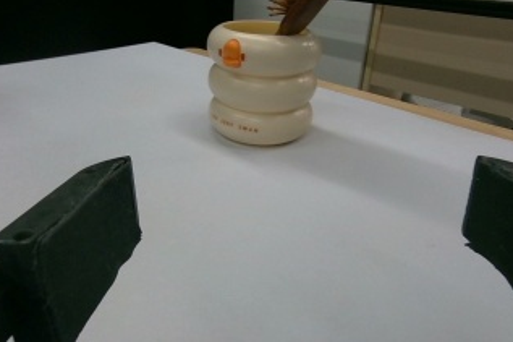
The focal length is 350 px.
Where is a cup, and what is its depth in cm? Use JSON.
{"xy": [262, 78], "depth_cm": 30.0}
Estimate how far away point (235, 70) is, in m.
0.299
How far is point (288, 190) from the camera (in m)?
0.272
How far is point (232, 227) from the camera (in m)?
0.231
